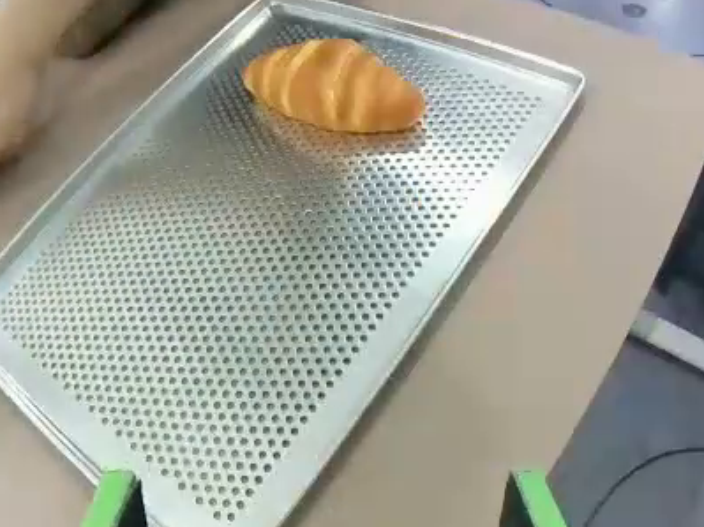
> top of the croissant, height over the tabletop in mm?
51 mm.
